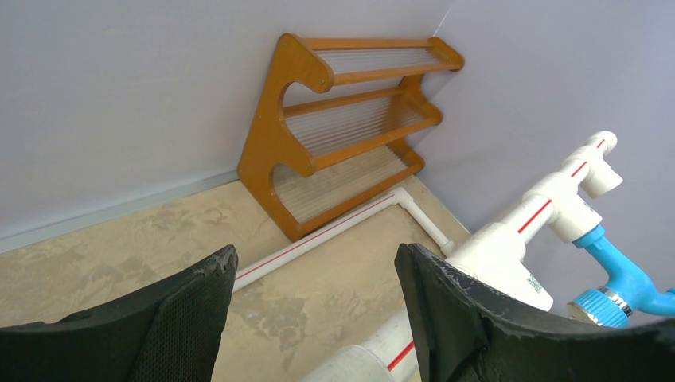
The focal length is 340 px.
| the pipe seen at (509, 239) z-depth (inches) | 9 |
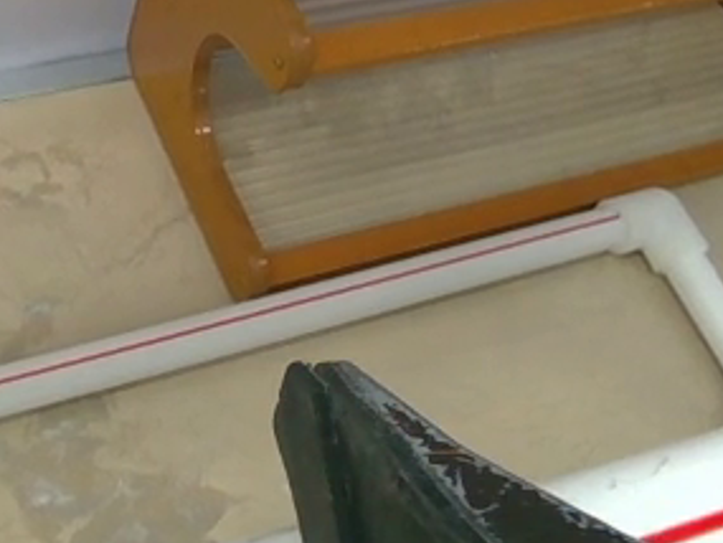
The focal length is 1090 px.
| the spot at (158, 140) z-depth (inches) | 25 |
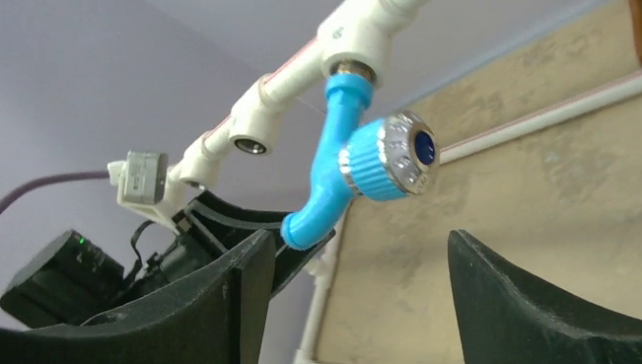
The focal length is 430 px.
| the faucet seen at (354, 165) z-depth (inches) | 7 |
